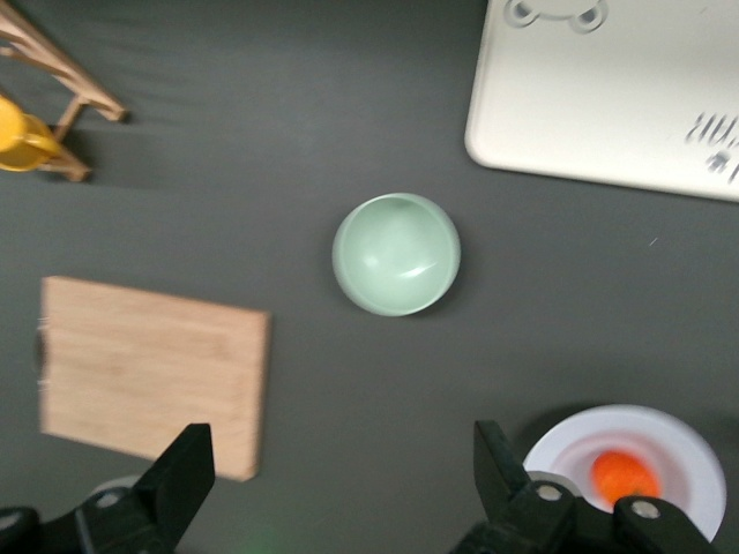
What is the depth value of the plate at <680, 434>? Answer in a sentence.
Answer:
The estimated depth of the plate at <680, 434> from the camera is 19.5 in.
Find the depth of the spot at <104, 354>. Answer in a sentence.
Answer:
Relative to the camera, the spot at <104, 354> sits at a depth of 24.7 in.
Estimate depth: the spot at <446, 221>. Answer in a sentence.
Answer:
As far as I can tell, the spot at <446, 221> is 19.2 in from the camera.
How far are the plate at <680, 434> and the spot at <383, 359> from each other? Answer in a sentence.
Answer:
The actual distance between the plate at <680, 434> and the spot at <383, 359> is close to 13.6 in.
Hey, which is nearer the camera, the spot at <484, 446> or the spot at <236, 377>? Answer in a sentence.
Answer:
In this photo, of the spot at <484, 446> and the spot at <236, 377>, the one closer to the camera is the spot at <484, 446>.
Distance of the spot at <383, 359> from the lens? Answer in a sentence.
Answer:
The distance from the camera to the spot at <383, 359> is 22.5 in.
